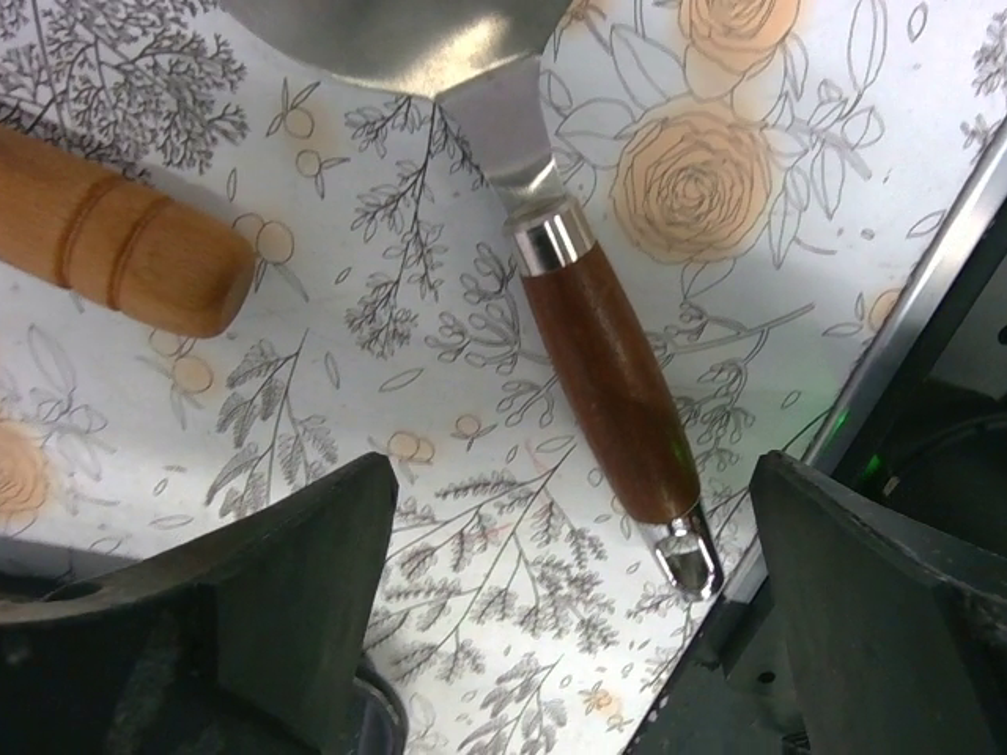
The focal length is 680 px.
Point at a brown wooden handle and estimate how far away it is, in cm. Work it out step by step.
Position in the image: (601, 353)
Endpoints: (574, 410), (660, 370)
Apparent size = sqrt((660 - 574)^2 + (410 - 370)^2) = 95 px
Physical size ≈ 2.4 cm
Distance from the camera = focal length * physical size / apparent size = 680 * 2.4 / 95 = 17.2 cm
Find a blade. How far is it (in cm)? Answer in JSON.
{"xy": [494, 109], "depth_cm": 15.5}
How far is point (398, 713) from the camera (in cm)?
22.3
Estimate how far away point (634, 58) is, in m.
0.151
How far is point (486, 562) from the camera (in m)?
0.222
